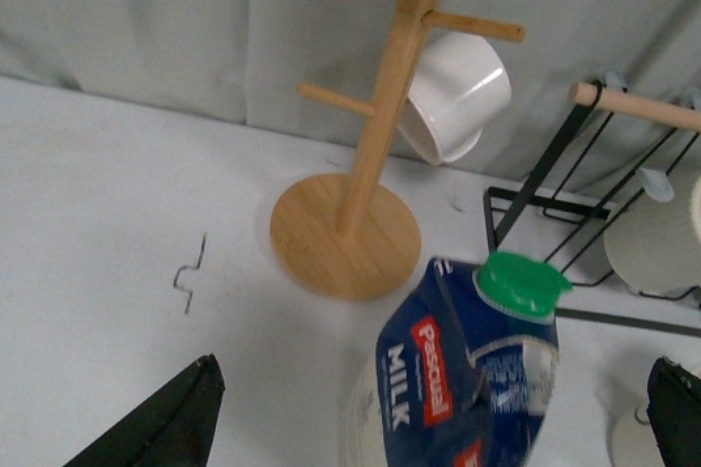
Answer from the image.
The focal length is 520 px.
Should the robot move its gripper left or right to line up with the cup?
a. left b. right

b.

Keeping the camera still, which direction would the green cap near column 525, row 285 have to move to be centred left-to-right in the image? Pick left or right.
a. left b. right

a.

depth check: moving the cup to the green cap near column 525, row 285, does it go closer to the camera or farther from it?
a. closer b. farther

a.

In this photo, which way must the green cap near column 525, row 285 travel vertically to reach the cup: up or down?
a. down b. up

b.

